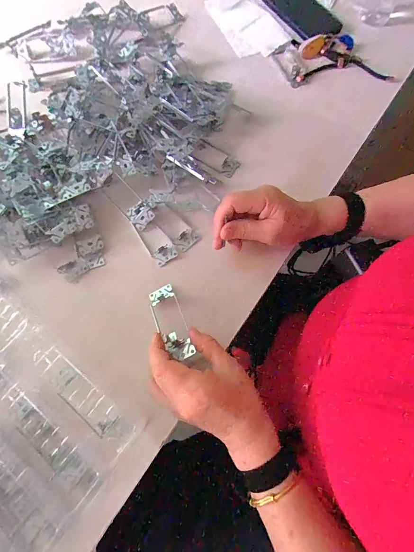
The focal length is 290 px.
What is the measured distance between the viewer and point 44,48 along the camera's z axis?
52.4 centimetres

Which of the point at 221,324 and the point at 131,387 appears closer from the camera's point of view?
the point at 131,387

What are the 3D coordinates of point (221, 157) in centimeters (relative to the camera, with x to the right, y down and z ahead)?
(2.3, -18.5, 45.4)

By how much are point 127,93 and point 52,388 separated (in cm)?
44.4

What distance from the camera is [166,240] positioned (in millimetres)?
417

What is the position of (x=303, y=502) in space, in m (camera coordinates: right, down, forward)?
(0.092, 0.217, 0.280)

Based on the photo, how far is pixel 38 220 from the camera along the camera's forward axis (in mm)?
387

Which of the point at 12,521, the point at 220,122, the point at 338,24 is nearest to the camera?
the point at 12,521

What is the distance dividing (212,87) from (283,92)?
12.1cm

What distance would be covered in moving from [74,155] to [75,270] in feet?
0.548

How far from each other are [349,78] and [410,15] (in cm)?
18.9

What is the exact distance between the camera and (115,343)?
366 millimetres

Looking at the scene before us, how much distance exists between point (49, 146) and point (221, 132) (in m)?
0.263

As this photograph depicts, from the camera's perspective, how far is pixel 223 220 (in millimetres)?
356

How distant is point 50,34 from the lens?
0.527 meters

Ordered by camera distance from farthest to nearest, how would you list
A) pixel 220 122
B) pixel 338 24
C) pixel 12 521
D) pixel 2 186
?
pixel 338 24 → pixel 220 122 → pixel 2 186 → pixel 12 521

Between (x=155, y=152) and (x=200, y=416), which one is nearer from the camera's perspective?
(x=200, y=416)

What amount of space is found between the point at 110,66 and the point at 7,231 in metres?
0.330

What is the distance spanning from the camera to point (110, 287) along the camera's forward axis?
0.400 m

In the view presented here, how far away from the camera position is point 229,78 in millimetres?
504

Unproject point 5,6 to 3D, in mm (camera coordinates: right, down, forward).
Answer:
(-488, -654, 707)

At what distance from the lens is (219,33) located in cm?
52.9

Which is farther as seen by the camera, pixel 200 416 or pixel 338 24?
pixel 338 24
